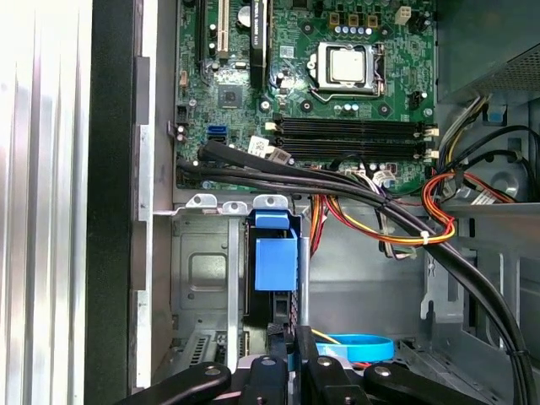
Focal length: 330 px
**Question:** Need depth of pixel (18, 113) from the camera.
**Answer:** It's 310 mm away.

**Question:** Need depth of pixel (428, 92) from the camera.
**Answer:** It's 325 mm away.

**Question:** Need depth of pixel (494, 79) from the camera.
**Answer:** It's 275 mm away.

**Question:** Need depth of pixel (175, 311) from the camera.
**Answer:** It's 314 mm away.

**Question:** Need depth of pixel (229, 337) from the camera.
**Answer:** It's 169 mm away.

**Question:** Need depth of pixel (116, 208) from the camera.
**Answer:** It's 147 mm away.

